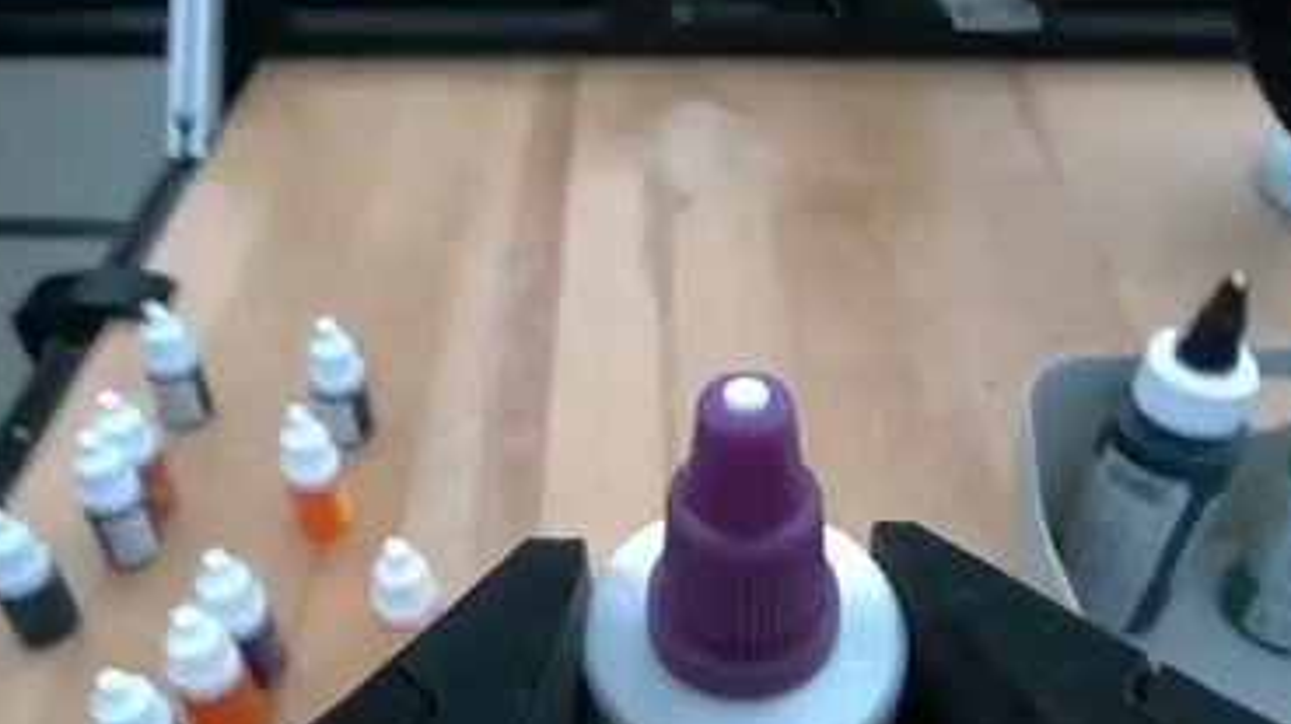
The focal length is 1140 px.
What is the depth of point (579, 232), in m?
0.512
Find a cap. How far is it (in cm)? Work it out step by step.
Pixel: (743, 599)
Edges: (666, 535), (823, 535)
Apparent size = 823 − 666 = 157 px
True size ≈ 1.1 cm
Distance = focal length × true size / apparent size = 1140 × 1.1 / 157 = 8.0 cm
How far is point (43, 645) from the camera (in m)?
0.343
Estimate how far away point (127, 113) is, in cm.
225.0
